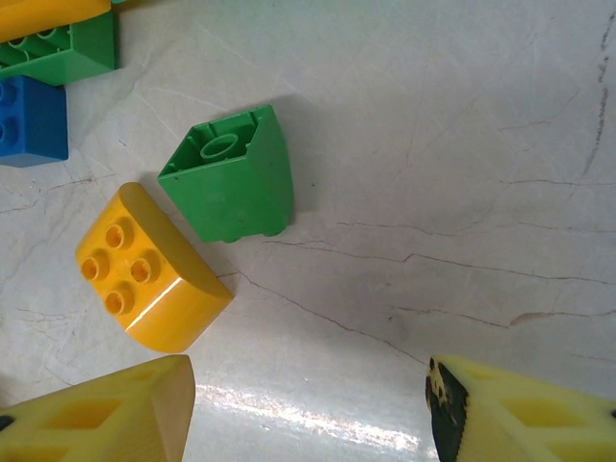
Prompt: Taking image rows numbered from the bottom, is the row of the green sloped lego seen at column 231, row 188 minus the row of the yellow rounded lego seen at column 149, row 279 negative or positive?
Response: positive

Prompt: If the gripper needs to reach the yellow rounded lego seen at column 149, row 279, does it go left or right from the camera's viewpoint?
Response: left

Prompt: If you stood opposite the camera facing the lens, which side is the yellow rounded lego seen at column 149, row 279 on, right or left?
Response: right

Prompt: Scrolling through this picture from its lower end, which of the yellow rounded lego seen at column 149, row 279 or the green sloped lego seen at column 231, row 188 do you come across first?
Response: the yellow rounded lego

